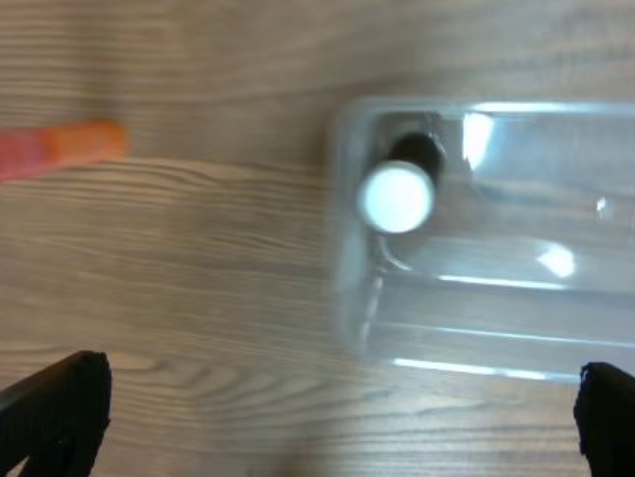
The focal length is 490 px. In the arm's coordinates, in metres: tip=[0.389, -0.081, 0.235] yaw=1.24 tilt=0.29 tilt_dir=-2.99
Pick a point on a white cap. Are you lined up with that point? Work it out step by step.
White cap: at (394, 199)
Spot straight below the gripper: (378, 227)
Gap right in the image ≈ 0.006 m
Gap up in the image ≈ 0.013 m
Image right, in the arm's axes = (cos(yaw), sin(yaw)) = (cos(1.24), sin(1.24)) = (0.325, 0.946)
Image up, in the arm's axes = (-sin(yaw), cos(yaw)) = (-0.946, 0.325)
Move = gap right · image right + gap up · image up = 0.006 · (0.325, 0.946) + 0.013 · (-0.946, 0.325) = (-0.010, 0.010) m
New position = tip + move = (0.389, -0.081) + (-0.010, 0.010) = (0.379, -0.071) m
Length of the move = √((-0.010)² + 0.010²) = 0.014 m
Lined up (within 0.02 m)? 0.014 < 0.02, so yes
